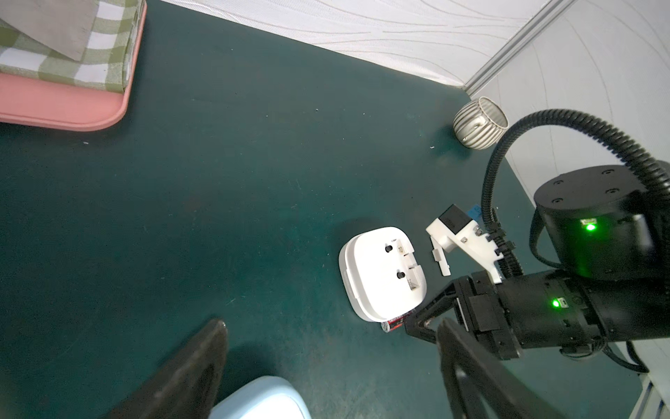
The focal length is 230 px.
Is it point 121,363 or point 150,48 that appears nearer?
point 121,363

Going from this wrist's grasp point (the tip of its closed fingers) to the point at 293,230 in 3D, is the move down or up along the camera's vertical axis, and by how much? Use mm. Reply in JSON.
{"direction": "up", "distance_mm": 21}

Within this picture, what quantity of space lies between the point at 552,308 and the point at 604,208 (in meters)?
0.085

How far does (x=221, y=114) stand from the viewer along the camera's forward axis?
290 millimetres

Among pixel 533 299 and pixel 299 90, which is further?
pixel 299 90

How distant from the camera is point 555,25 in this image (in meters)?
0.572

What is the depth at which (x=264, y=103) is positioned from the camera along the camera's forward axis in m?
0.332

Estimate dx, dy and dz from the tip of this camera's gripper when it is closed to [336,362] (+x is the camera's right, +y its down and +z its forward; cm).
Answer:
(0.4, 9.6, 13.4)

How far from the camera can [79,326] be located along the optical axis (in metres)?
0.166

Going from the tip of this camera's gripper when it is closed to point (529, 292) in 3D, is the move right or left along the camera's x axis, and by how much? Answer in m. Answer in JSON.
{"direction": "right", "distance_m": 0.165}

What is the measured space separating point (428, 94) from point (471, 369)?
616mm

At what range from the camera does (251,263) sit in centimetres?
23.3

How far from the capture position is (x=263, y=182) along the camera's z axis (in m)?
0.276

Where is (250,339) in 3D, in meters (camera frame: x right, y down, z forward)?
(-0.072, 0.113, 0.206)

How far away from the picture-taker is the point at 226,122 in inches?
11.40

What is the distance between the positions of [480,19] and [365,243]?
1.981 ft

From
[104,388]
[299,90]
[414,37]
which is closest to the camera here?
[104,388]

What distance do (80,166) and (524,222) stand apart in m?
0.722

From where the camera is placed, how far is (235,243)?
23.4 cm

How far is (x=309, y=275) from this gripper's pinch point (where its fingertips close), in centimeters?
16.2

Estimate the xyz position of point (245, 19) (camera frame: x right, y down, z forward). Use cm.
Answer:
(-14.4, -28.7, 38.9)

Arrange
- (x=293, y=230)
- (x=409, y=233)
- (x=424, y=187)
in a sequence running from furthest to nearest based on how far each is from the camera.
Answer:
(x=424, y=187) > (x=409, y=233) > (x=293, y=230)

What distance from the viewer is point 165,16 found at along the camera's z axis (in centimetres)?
31.7

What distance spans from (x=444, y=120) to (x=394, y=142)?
8.12 inches

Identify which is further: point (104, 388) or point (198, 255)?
point (198, 255)

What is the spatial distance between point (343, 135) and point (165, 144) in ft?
0.786

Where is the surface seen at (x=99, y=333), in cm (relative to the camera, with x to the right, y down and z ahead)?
(-16.8, 8.8, 16.8)
